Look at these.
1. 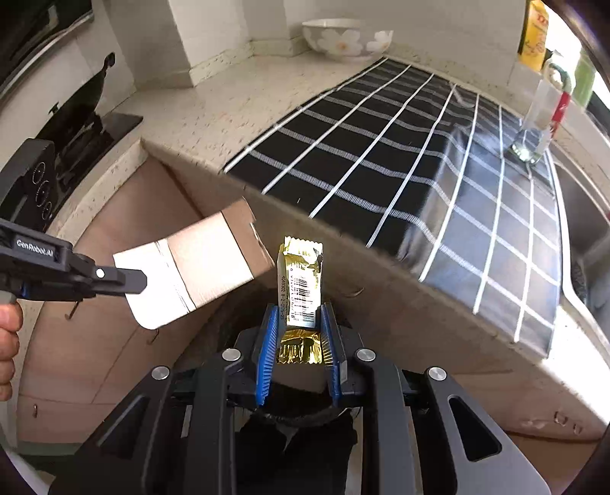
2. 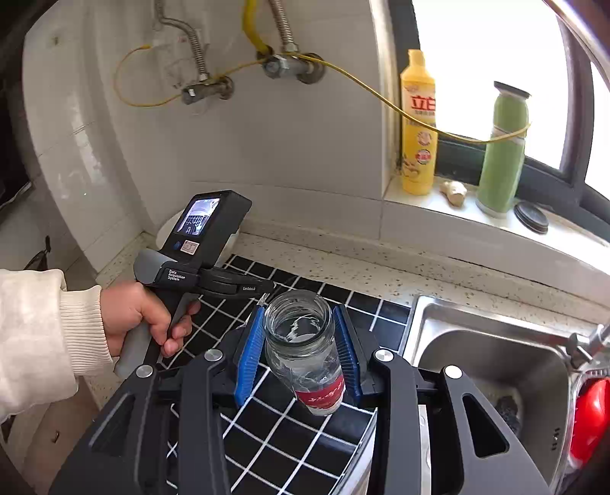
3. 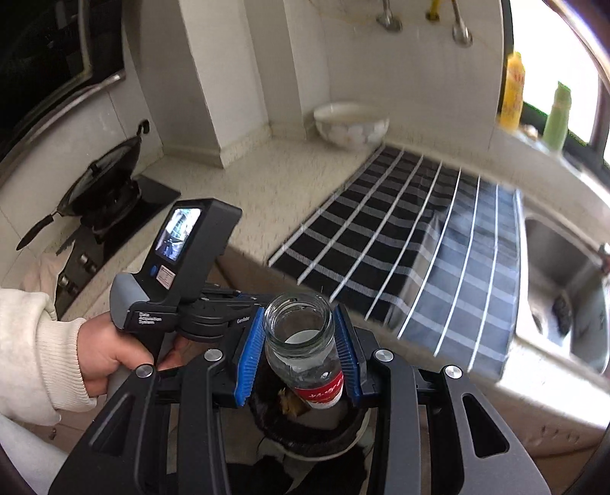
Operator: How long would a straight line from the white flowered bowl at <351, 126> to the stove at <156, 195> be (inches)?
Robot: 21.5 in
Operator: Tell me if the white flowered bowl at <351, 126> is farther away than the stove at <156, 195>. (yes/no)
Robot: No
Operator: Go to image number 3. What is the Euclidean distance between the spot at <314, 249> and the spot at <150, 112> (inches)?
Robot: 35.3 in
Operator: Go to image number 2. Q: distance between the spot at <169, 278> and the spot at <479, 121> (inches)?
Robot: 20.2 in
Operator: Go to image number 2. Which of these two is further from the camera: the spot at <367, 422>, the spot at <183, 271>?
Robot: The spot at <367, 422>
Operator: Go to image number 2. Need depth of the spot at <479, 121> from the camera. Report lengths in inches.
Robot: 10.9 in
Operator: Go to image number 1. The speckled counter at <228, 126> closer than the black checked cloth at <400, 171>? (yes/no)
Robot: No
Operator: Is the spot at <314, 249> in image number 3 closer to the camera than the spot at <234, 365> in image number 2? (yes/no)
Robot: No
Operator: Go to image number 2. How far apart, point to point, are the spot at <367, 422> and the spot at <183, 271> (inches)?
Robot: 10.5 in
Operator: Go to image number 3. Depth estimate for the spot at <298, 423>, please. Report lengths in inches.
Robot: 18.8 in
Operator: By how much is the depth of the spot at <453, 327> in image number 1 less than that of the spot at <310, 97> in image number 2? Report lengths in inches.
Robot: 5.5 in
